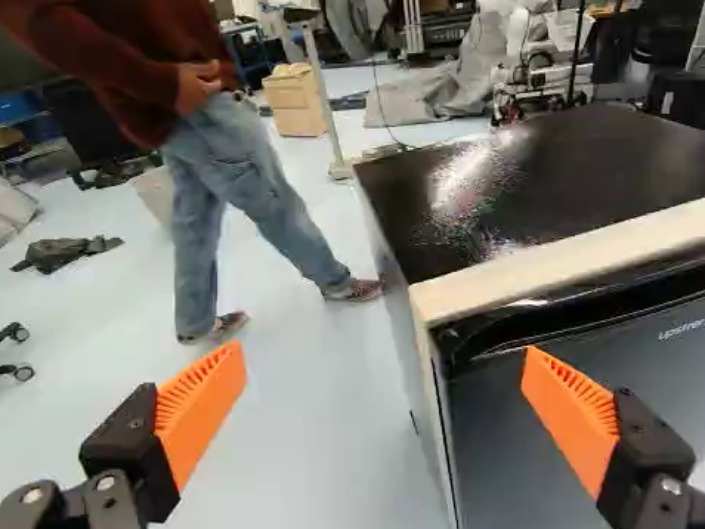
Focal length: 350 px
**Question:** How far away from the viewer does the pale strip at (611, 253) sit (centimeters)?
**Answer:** 29.5

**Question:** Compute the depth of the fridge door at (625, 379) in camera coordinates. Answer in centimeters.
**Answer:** 32.4

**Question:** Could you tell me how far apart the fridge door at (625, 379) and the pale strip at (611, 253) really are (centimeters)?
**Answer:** 13.6

